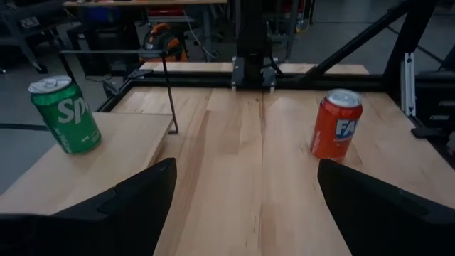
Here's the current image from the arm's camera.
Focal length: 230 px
1. Which is horizontally closer to the image's left edge, the green can near column 59, row 102 or the red can near column 340, row 107?
the green can
2. Placing cropped thumbnails of the red can near column 340, row 107 and the green can near column 59, row 102 side by side in their original left-to-right order, which would be at the right end, the green can near column 59, row 102 or the red can near column 340, row 107?
the red can
